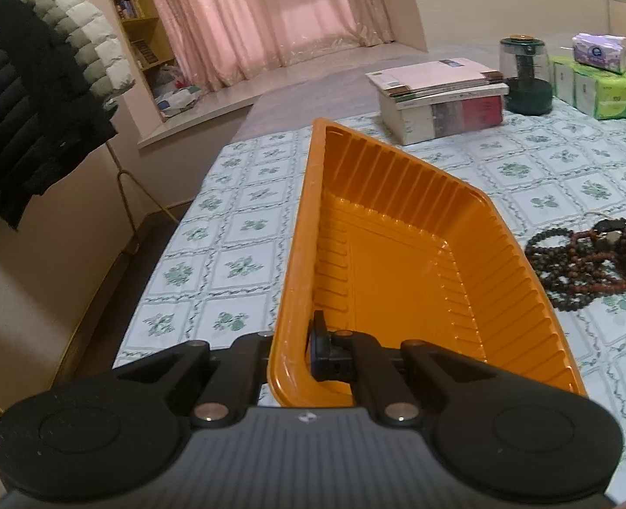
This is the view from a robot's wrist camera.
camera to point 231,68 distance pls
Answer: By my estimate, point 231,68 is 70.8 in from the camera.
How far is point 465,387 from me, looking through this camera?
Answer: Point 465,387 sits 2.6 in from the camera.
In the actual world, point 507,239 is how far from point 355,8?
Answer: Going straight from point 507,239 to point 355,8 covers 78.0 in.
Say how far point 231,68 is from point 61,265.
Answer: Between point 231,68 and point 61,265, the distance is 61.1 in.
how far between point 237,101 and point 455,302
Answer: Point 237,101 and point 455,302 are 54.5 in apart.
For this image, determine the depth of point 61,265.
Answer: The estimated depth of point 61,265 from the camera is 40.7 in.
